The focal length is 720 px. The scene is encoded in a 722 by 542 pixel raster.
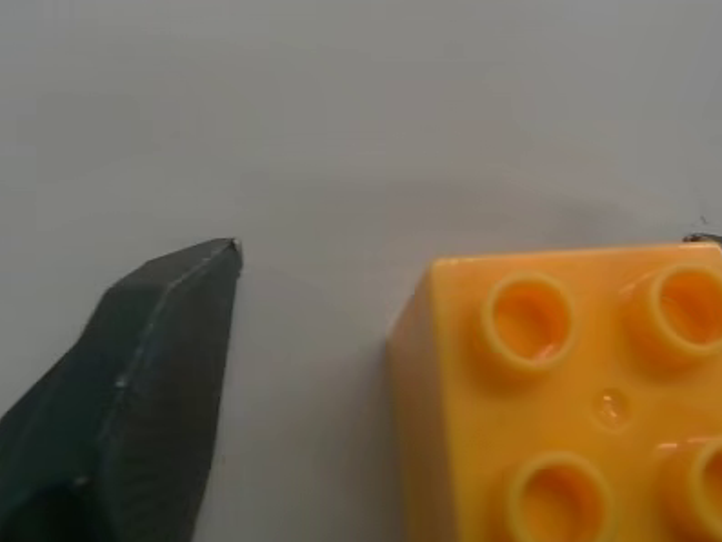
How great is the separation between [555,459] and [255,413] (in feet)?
0.14

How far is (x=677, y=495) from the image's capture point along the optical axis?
0.07 m

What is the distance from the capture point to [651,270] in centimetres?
7.6

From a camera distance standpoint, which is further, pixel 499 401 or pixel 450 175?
pixel 450 175

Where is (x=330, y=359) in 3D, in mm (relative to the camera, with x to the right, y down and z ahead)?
(-4, 12, 100)

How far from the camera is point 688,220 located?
4.35 inches

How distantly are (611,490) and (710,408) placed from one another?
0.045ft

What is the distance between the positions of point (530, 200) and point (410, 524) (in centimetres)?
5.1

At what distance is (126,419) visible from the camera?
0.206 ft

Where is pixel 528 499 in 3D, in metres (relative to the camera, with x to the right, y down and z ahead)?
(0.016, 0.022, 0.070)

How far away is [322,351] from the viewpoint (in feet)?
0.33

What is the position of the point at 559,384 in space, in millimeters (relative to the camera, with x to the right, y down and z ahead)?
(20, 11, 73)

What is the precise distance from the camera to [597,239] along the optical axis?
0.11 m

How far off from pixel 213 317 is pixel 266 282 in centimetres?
1.9

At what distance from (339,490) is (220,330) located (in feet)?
0.08

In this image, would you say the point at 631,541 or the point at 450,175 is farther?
the point at 450,175

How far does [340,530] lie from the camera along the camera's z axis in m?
0.09

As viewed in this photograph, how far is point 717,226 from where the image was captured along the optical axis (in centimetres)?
11.0

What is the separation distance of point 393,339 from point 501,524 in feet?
0.11

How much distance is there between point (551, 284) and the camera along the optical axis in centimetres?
7.2
